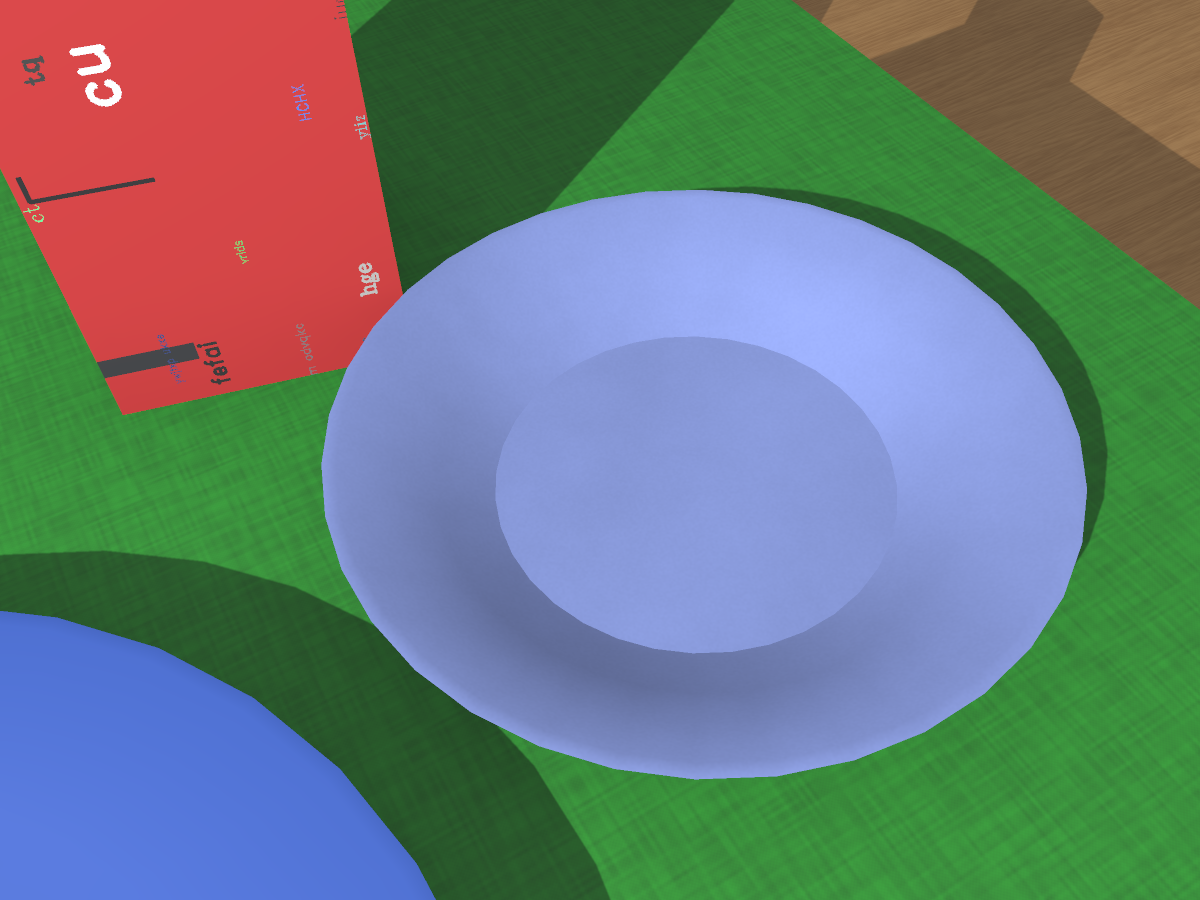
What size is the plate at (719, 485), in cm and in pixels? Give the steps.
True size ≈ 15.7 cm
Opposite edges: (326, 435), (1082, 532)
Size in pixels = √((1082 − 326)² + (532 − 435)²) = 762 px
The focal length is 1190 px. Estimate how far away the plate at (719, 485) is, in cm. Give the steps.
Depth = focal length × true size ÷ size in pixels = 1190 × 15.7 ÷ 762 = 24.5 cm
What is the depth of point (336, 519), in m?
0.243
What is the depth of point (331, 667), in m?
0.246
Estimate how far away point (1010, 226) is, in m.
0.329
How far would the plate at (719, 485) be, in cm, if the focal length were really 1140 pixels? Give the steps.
Depth = focal length × true size ÷ size in pixels = 1140 × 15.7 ÷ 762 = 23.5 cm
